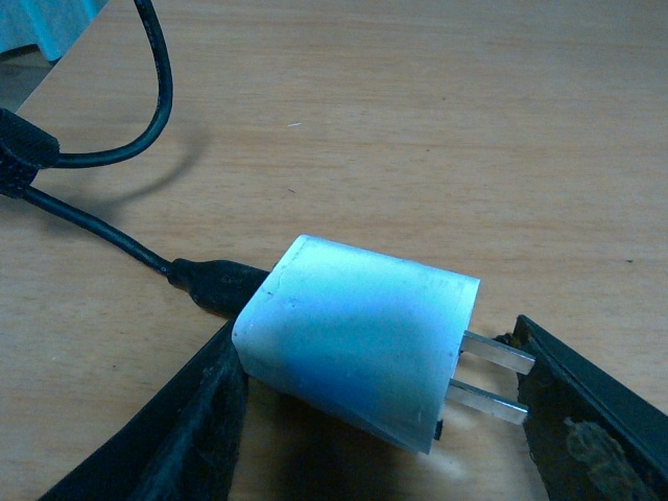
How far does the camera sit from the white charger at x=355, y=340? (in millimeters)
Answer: 85 mm
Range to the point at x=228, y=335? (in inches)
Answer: 3.5 in
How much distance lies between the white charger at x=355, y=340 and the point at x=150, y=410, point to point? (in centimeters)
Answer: 4.0 cm
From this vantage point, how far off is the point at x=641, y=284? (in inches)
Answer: 5.4 in
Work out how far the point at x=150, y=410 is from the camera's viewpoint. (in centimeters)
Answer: 7.1 cm
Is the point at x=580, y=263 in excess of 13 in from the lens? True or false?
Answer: False
